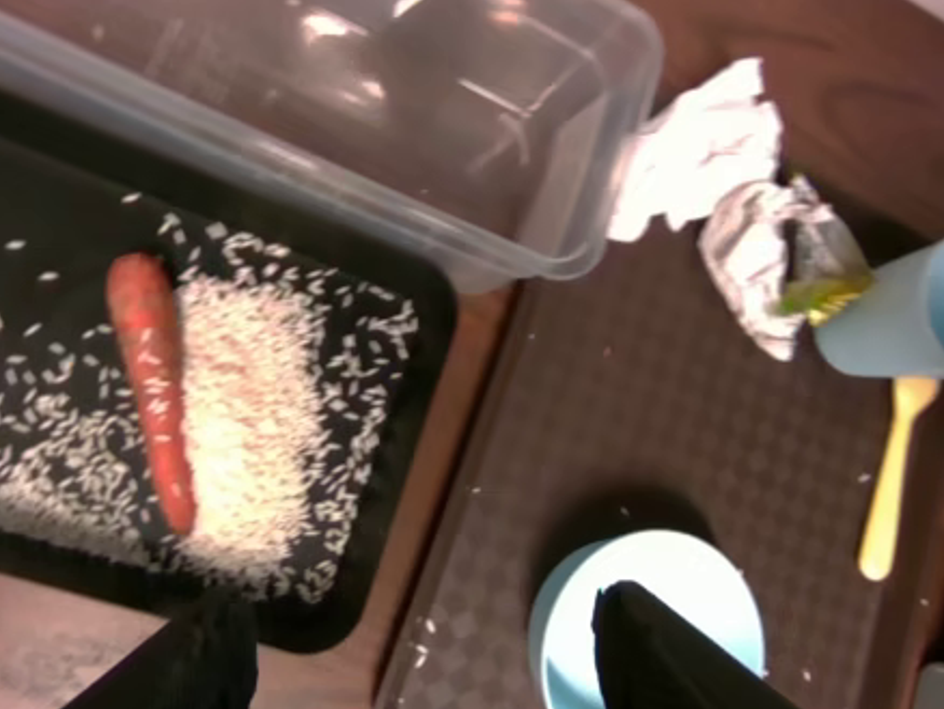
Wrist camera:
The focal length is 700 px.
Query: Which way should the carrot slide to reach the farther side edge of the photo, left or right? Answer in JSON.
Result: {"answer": "right"}
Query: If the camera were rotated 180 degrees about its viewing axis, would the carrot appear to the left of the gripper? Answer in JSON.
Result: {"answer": "no"}
